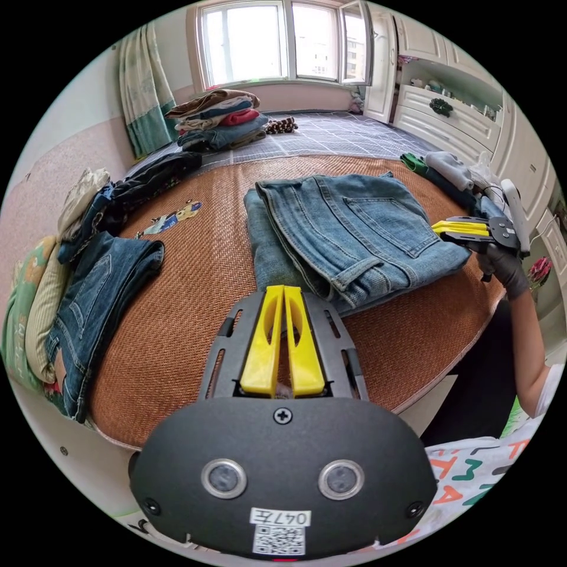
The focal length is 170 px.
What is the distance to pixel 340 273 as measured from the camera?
183 mm

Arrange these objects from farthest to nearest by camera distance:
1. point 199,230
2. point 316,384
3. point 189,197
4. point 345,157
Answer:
point 345,157 → point 189,197 → point 199,230 → point 316,384

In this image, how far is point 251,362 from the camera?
0.071 metres

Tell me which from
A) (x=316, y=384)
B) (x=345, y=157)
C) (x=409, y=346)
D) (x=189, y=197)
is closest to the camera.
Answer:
(x=316, y=384)

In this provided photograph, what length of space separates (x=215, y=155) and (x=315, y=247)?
32.12 inches

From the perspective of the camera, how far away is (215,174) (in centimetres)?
50.4

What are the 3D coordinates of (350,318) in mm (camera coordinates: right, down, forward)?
(99, 47, 239)

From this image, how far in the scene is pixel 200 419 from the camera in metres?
0.043

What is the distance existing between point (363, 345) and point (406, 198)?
39.4 cm

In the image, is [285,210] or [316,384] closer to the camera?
[316,384]

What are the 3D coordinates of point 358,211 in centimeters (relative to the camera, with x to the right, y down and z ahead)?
(15.2, -15.6, 30.4)

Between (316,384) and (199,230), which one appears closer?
(316,384)

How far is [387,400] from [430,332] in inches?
5.72

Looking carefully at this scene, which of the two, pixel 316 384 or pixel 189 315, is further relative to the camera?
pixel 189 315

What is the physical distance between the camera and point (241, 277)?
280 millimetres

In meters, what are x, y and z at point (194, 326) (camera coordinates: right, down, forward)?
(-0.144, 0.062, 0.234)

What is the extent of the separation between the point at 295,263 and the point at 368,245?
0.124 m

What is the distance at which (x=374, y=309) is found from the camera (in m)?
0.245

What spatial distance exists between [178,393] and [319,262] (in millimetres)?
273

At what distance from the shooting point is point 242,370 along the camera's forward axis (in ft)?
0.223

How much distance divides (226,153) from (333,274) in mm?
867

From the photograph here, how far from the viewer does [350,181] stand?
1.067 feet

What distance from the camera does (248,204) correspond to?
0.320 metres
